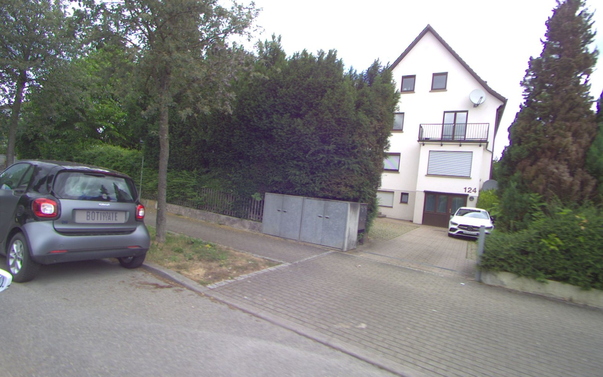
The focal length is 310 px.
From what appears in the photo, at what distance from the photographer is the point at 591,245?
218 inches

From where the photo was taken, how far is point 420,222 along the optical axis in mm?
19958

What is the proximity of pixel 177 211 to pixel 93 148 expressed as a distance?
24.3 feet

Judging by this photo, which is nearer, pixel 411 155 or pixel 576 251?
pixel 576 251

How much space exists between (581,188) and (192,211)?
35.7ft

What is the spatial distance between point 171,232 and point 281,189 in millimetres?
3263

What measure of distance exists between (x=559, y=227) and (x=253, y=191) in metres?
7.53

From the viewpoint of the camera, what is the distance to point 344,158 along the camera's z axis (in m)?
8.75

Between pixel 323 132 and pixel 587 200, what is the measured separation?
606cm

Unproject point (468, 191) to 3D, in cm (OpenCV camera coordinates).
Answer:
(999, -34, 1871)

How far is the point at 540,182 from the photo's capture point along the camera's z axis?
667cm

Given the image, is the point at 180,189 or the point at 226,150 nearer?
the point at 226,150

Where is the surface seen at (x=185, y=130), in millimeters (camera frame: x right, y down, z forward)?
(-4158, -2267, 10934)

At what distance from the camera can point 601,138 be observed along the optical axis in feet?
21.0

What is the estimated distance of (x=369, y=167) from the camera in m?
9.09

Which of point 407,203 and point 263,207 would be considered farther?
point 407,203

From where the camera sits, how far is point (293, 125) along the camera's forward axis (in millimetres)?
9061

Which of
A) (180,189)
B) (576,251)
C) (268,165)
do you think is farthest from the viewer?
(180,189)

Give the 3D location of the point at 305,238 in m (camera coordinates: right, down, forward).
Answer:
(0.08, 1.13, 8.65)

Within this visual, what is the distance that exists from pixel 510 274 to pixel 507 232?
1.08 meters

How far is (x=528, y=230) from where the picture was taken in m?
6.60

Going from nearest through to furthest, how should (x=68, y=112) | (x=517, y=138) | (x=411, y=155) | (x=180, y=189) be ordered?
(x=517, y=138)
(x=180, y=189)
(x=68, y=112)
(x=411, y=155)

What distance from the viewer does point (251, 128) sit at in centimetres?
944
